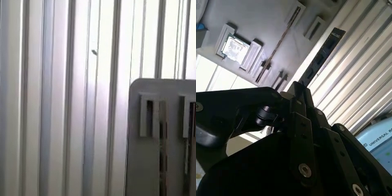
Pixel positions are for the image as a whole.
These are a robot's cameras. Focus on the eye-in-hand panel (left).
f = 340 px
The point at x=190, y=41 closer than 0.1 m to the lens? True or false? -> false
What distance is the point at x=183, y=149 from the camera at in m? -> approximately 0.288 m
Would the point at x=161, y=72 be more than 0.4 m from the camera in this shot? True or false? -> false
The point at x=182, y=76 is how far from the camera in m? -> approximately 0.297 m
